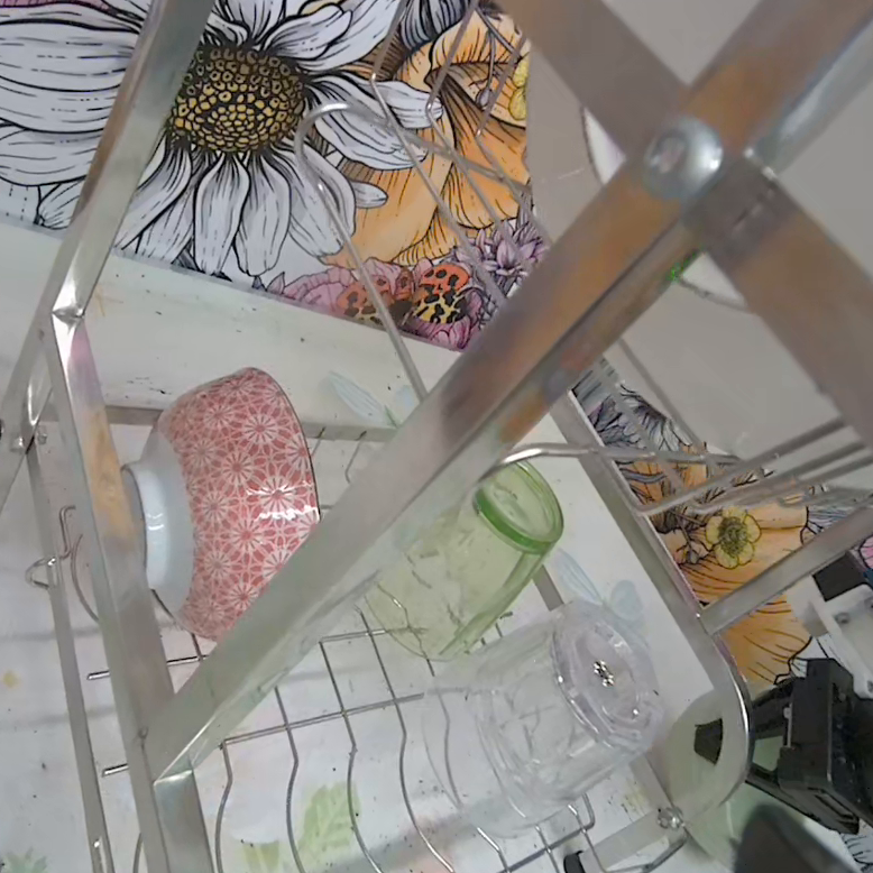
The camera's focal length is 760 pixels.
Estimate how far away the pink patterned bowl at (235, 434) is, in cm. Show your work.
Actual size ≈ 4.9 cm
Edge pixels: (189, 509), (317, 493)
Size in pixels = √((317 − 189)² + (509 − 493)²) = 129 px
Distance from the camera = focal length × actual size ÷ size in pixels = 760 × 4.9 ÷ 129 = 28.9 cm
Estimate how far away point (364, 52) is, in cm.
55.0
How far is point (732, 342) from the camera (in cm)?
17.5
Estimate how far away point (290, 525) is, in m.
0.289
